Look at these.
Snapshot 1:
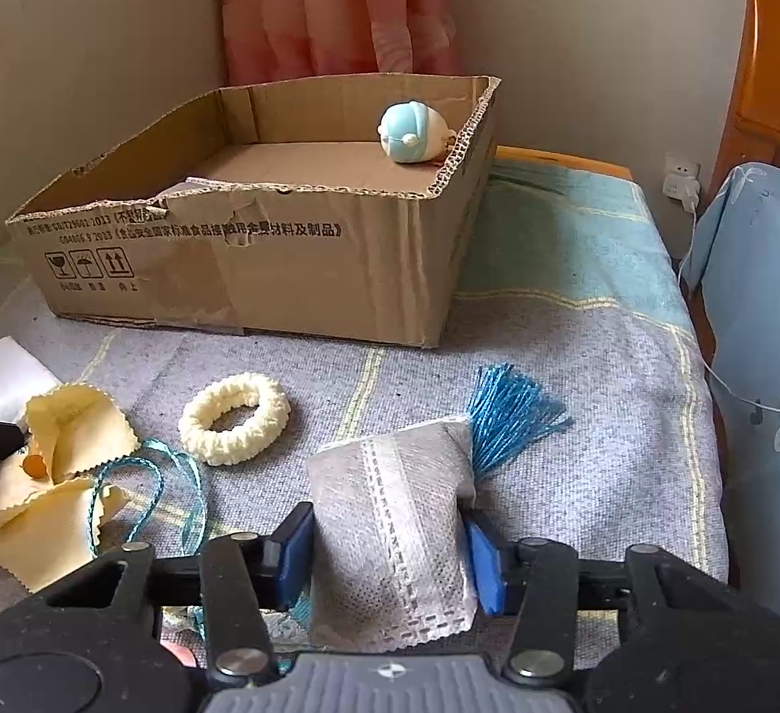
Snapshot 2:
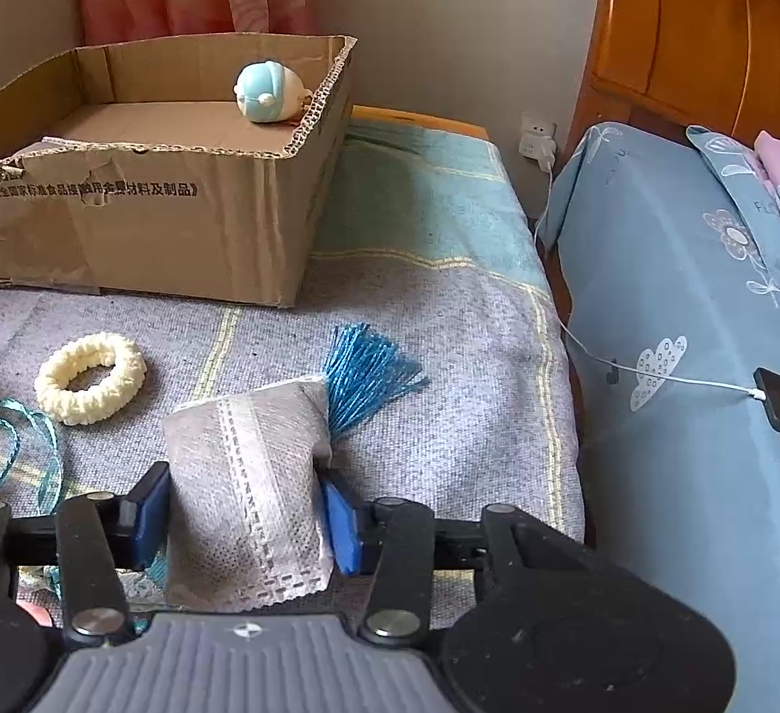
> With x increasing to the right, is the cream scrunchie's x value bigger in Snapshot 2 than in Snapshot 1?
no
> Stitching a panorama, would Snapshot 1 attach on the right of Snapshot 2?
no
